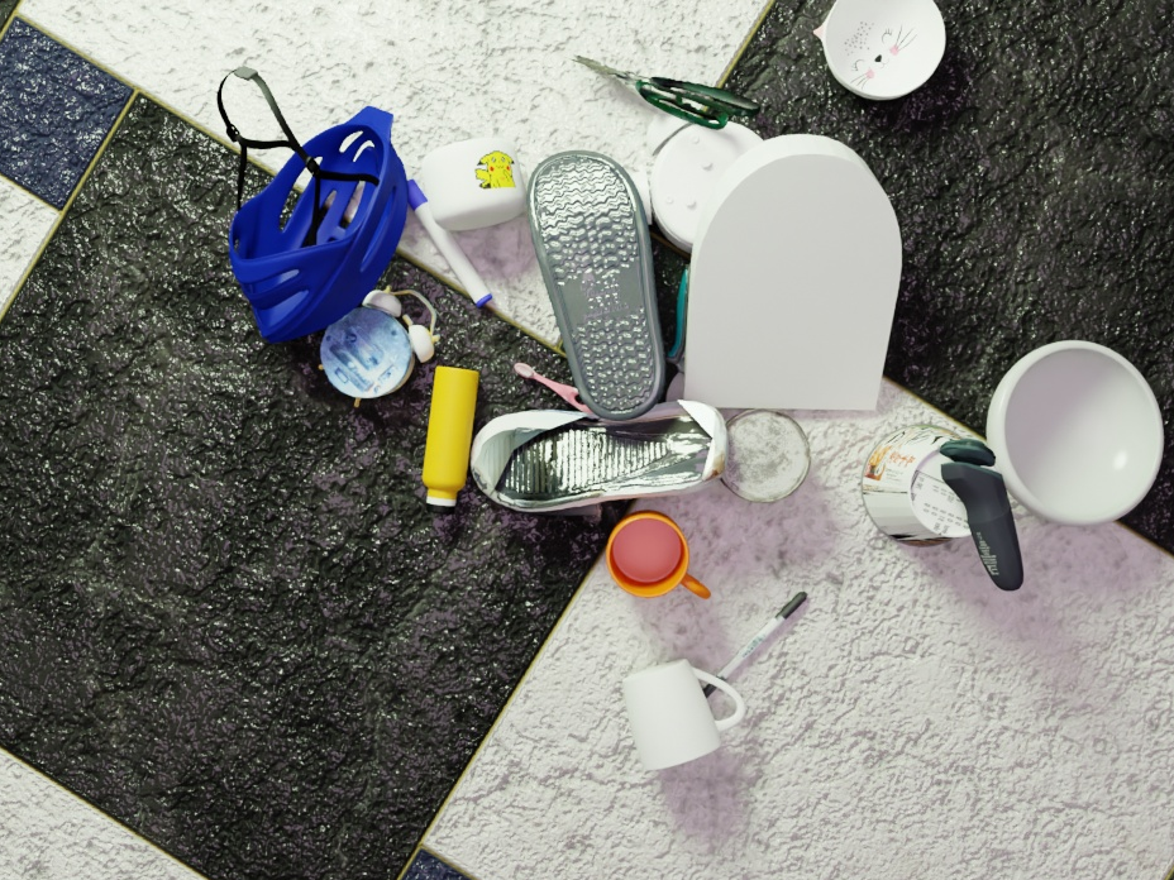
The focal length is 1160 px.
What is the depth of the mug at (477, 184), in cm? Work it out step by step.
Opposite edges: (415, 179), (524, 179)
True size parallel to the image plane ≈ 10.6 cm
Apparent size = 524 - 415 = 109 px
Distance from the camera = focal length × true size / apparent size = 1160 × 10.6 / 109 = 112.8 cm
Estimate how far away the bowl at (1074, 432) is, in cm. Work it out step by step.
Opposite edges: (1074, 340), (1074, 525)
True size parallel to the image plane ≈ 17.8 cm
Apparent size = 525 - 340 = 185 px
Distance from the camera = focal length × true size / apparent size = 1160 × 17.8 / 185 = 111.6 cm
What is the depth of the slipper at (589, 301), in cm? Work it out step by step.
Opposite edges: (577, 150), (621, 421)
True size parallel to the image plane ≈ 26.5 cm
Apparent size = √((621 - 577)² + (421 - 150)²) = 275 px
Distance from the camera = focal length × true size / apparent size = 1160 × 26.5 / 275 = 111.8 cm
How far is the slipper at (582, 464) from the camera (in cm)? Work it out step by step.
Opposite edges: (470, 466), (727, 449)
True size parallel to the image plane ≈ 25.0 cm
Apparent size = √((727 - 470)² + (466 - 449)²) = 258 px
Distance from the camera = focal length × true size / apparent size = 1160 × 25.0 / 258 = 112.4 cm
